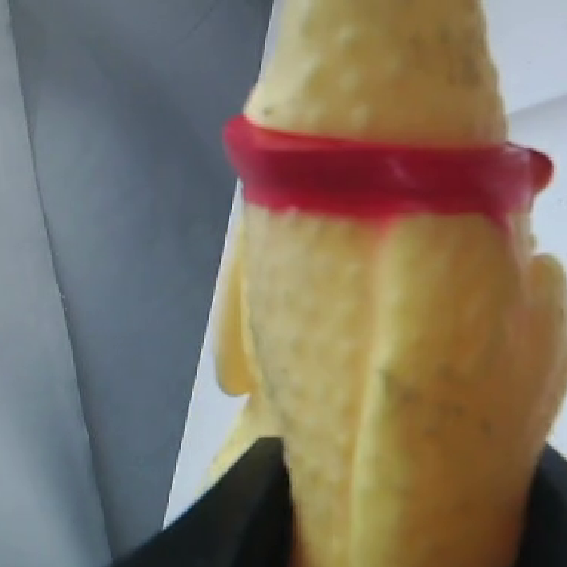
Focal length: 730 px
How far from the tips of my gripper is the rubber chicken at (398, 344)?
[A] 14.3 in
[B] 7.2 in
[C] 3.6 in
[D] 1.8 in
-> [D]
